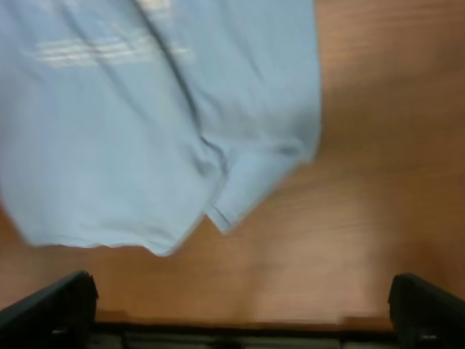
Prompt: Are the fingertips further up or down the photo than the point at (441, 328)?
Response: Up

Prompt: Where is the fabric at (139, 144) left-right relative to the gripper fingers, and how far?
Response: Left 12.3 cm

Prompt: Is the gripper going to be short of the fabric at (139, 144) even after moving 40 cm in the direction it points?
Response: No

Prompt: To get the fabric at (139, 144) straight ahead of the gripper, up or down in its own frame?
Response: Down

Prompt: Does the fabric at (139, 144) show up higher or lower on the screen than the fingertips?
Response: Higher

